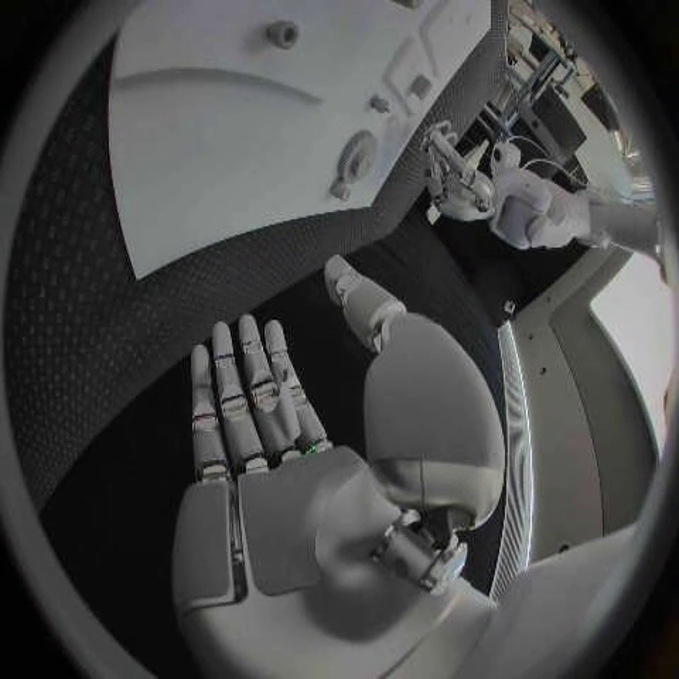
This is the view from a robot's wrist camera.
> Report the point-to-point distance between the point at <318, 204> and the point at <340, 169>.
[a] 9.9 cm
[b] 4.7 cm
b
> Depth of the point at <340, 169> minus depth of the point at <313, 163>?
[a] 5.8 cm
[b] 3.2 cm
b
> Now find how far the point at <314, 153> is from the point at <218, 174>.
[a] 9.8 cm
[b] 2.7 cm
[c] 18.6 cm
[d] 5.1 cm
a
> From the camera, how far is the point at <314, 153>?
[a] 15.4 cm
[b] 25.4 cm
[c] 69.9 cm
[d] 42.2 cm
a
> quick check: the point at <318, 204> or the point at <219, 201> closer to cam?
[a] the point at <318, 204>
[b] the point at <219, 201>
b
